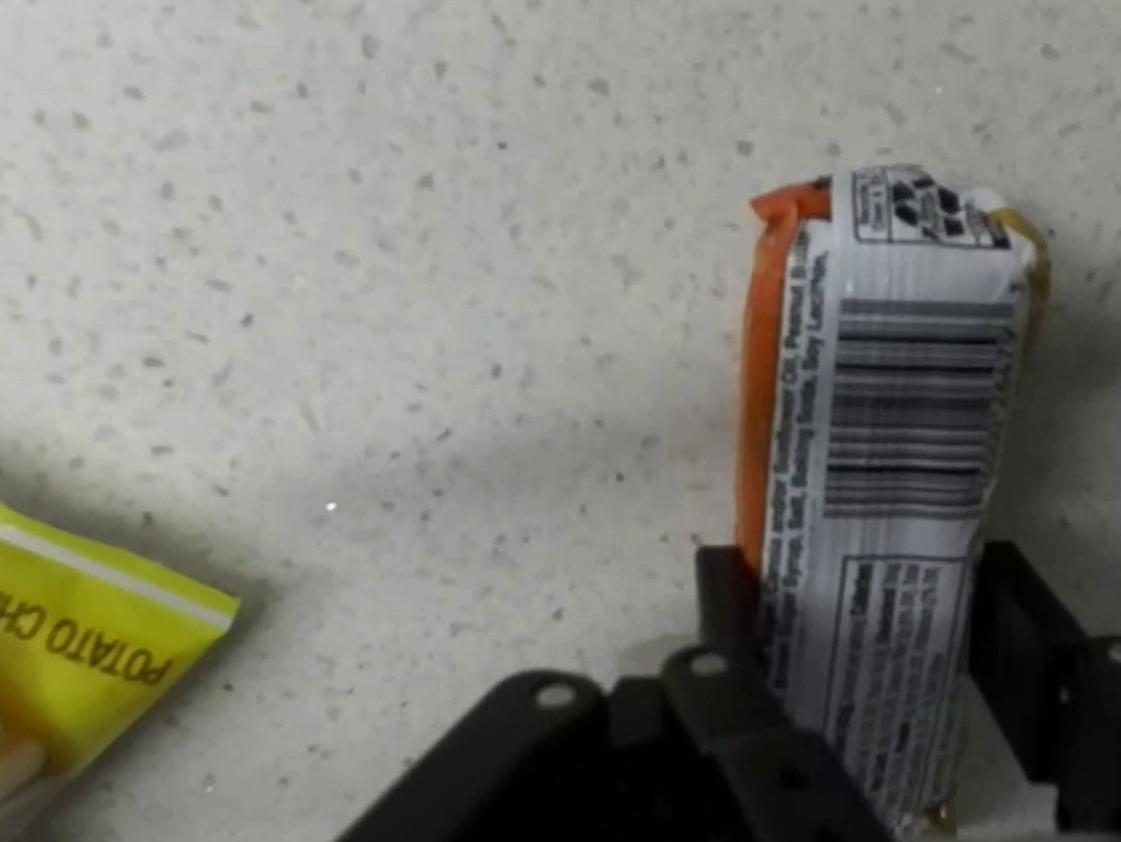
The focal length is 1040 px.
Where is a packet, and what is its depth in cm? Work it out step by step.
Location: (904, 271)
Opposite edges: (737, 485), (983, 503)
Span in pixels = sqrt((983 - 737)^2 + (503 - 485)^2) = 247 px
Real span: about 3.6 cm
Distance from the camera = focal length * real span / span in pixels = 1040 * 3.6 / 247 = 15.2 cm
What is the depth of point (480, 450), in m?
0.182
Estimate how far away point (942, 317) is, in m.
0.141
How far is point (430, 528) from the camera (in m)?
0.187
